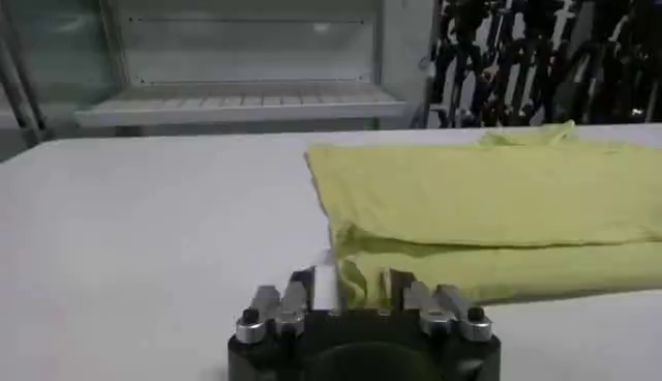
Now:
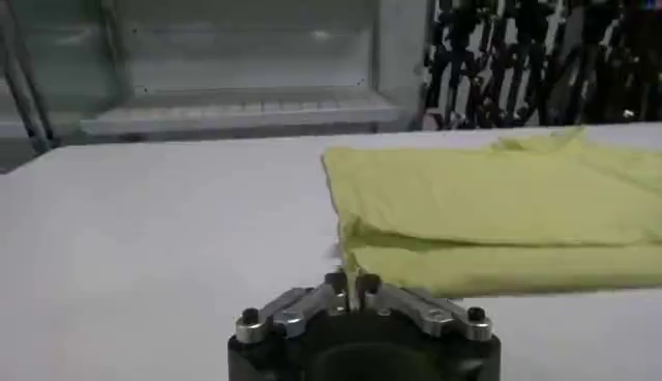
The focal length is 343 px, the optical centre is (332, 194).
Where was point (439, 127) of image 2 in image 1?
[442, 123]
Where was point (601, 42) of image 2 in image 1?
[610, 39]
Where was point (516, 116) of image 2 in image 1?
[521, 113]
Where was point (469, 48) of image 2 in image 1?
[475, 42]
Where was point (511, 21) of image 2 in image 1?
[519, 15]
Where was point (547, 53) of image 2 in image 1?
[554, 49]
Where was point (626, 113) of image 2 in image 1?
[634, 112]
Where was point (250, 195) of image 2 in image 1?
[248, 195]
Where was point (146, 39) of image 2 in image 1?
[143, 29]
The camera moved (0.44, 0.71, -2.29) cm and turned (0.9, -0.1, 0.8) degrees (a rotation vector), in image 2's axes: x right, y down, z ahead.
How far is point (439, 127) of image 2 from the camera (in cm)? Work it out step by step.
Same point in image 1: (442, 123)
Lens distortion: small
Corrected for the turn = (442, 123) rotated by (-0.9, 0.1, -0.8) degrees = (441, 127)
Shift in x = 441 - 439 = 2 px, too small to triangulate
Depth by eye ≈ 121.9 cm
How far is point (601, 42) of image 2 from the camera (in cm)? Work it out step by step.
Same point in image 1: (610, 39)
Lens distortion: small
Corrected for the turn = (610, 39) rotated by (-0.9, 0.1, -0.8) degrees = (607, 41)
Shift in x = 607 - 601 = 6 px, too small to triangulate
Depth by eye ≈ 124.6 cm
